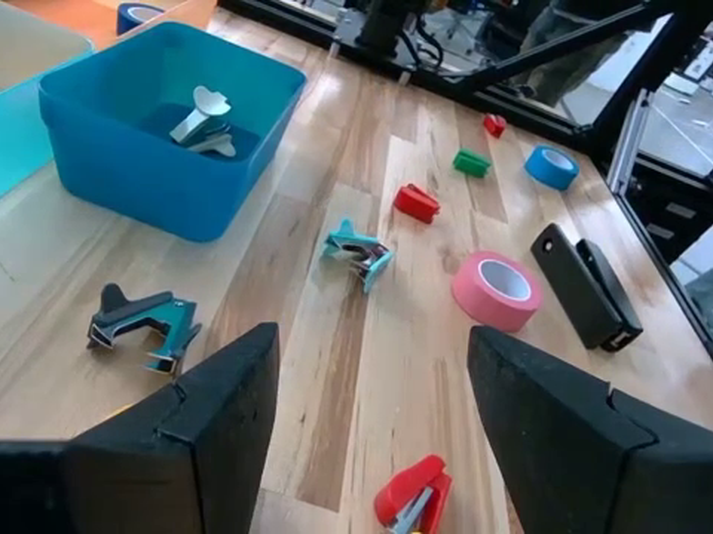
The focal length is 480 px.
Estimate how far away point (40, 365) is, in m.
0.22
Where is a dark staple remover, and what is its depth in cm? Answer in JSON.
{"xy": [144, 322], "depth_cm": 23.7}
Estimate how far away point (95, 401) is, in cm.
21.7
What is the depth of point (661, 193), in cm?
74.6
